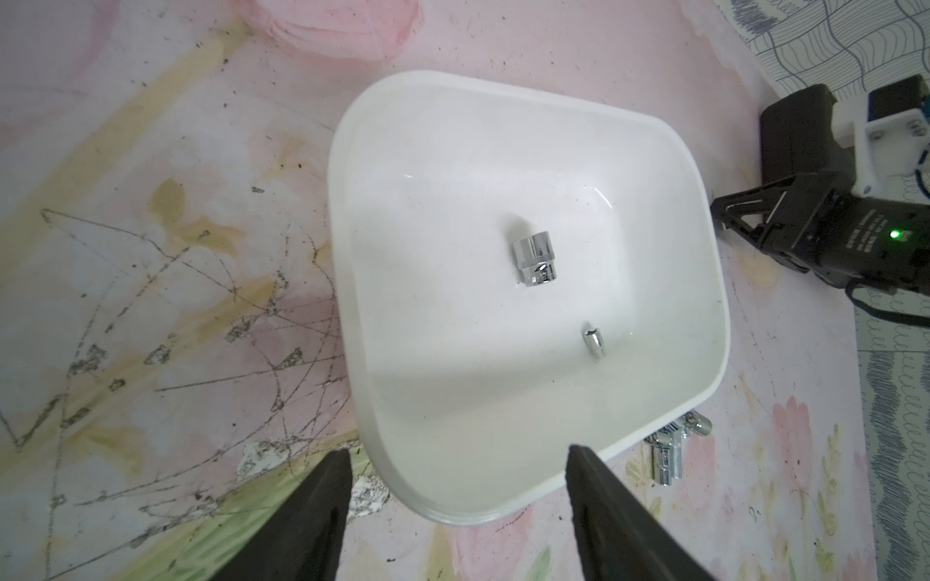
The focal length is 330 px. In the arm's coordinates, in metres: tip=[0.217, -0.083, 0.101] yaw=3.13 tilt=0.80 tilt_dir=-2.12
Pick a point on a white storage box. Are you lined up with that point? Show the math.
White storage box: at (383, 301)
Spot straight below the gripper: (382, 418)
Gap right in the picture: about -0.003 m
Gap up in the picture: about 0.056 m
Picture right, in the arm's axes = (cos(yaw), sin(yaw)) = (cos(3.13), sin(3.13)) = (-1.000, 0.012)
Picture up, in the arm's axes = (-sin(yaw), cos(yaw)) = (-0.012, -1.000)
Move = gap right * picture right + gap up * picture up = -0.003 * (-1.000, 0.012) + 0.056 * (-0.012, -1.000) = (0.002, -0.056) m
Goal = tip + move = (0.217, -0.083) + (0.002, -0.056) = (0.219, -0.139) m
Length of the move = sqrt(0.002^2 + (-0.056)^2) = 0.056 m
Lined up (within 0.02 m)? 0.056 >= 0.02, so no
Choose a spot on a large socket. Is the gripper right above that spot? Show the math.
Large socket: at (534, 262)
Spot straight below the gripper: (382, 418)
Gap right in the picture: about 0.091 m
Gap up in the picture: about 0.085 m
Picture right, in the arm's axes = (cos(yaw), sin(yaw)) = (cos(3.13), sin(3.13)) = (-1.000, 0.012)
Picture up, in the arm's axes = (-sin(yaw), cos(yaw)) = (-0.012, -1.000)
Move = gap right * picture right + gap up * picture up = 0.091 * (-1.000, 0.012) + 0.085 * (-0.012, -1.000) = (-0.092, -0.084) m
Goal = tip + move = (0.217, -0.083) + (-0.092, -0.084) = (0.125, -0.167) m
Length of the move = sqrt((-0.092)^2 + (-0.084)^2) = 0.125 m
Lined up (within 0.02 m)? 0.125 >= 0.02, so no
